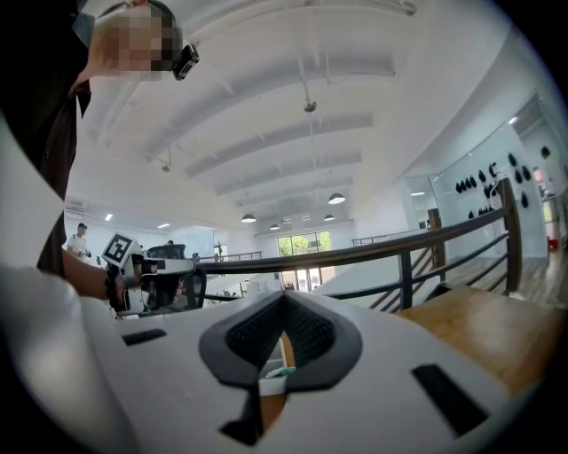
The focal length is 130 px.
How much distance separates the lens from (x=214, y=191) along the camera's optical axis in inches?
199.77

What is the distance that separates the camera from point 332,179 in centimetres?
510.1

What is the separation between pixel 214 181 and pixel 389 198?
5.77 metres

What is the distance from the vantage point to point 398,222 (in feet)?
9.48

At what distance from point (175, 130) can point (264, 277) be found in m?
7.31

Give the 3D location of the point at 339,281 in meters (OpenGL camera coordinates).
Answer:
(0.875, -0.916, -1.913)

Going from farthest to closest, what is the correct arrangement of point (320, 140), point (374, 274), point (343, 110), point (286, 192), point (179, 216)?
1. point (286, 192)
2. point (179, 216)
3. point (320, 140)
4. point (343, 110)
5. point (374, 274)

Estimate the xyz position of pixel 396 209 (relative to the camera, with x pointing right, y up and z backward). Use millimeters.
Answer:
(2953, 362, -2887)

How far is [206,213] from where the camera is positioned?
15.774 ft

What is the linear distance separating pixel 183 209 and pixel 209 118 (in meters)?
3.16

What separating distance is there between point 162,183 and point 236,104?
10.388 feet

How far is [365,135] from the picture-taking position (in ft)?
9.69

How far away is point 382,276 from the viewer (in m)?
1.73

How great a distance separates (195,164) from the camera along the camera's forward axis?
346.0 centimetres

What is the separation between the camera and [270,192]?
5628 mm

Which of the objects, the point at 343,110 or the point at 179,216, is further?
the point at 179,216

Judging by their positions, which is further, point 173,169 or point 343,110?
point 173,169
